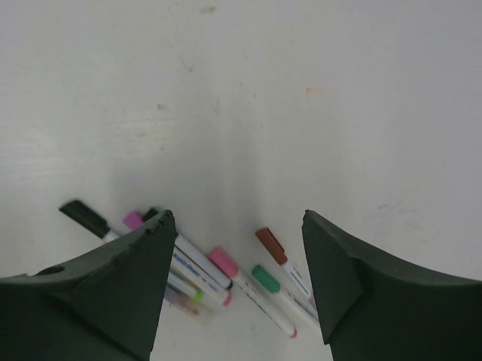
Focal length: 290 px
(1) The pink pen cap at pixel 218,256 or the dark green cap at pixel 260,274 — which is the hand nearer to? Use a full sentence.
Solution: The jaws are nearer to one of the pink pen cap at pixel 218,256 and the dark green cap at pixel 260,274, namely the pink pen cap.
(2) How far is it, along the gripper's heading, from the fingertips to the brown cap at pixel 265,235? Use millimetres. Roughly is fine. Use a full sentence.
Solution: The gripper's remaining advance to be level with the brown cap at pixel 265,235 is 58mm.
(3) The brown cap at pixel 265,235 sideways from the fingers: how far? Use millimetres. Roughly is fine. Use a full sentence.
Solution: The TCP must translate sideways to align with the brown cap at pixel 265,235, by 23mm right.
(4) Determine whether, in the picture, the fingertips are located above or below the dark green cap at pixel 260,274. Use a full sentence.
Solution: In the picture, the fingertips are above the dark green cap at pixel 260,274.
